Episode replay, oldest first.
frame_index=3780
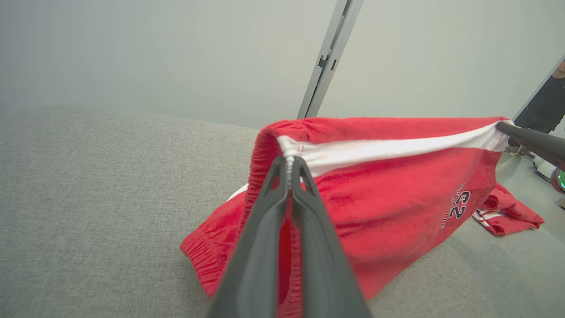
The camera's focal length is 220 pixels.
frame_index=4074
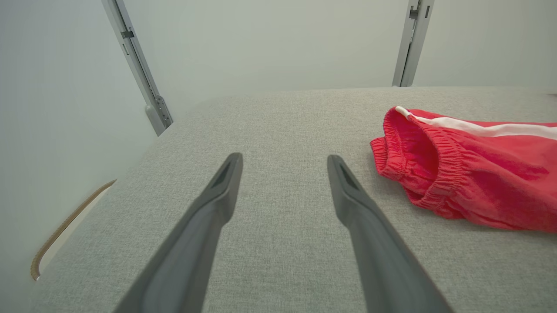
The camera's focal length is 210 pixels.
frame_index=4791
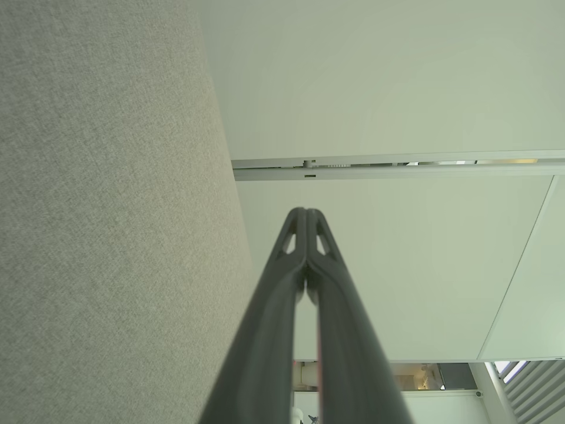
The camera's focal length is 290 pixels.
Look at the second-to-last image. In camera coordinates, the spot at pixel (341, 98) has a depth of 16.7 in.
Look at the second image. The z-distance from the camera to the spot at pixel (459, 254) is 6.9 in.
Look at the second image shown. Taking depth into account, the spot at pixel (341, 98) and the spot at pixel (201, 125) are 10.9 in apart.
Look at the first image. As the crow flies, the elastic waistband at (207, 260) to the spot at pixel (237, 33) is 25.2 in.
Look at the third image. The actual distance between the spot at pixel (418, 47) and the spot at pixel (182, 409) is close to 32.4 in.
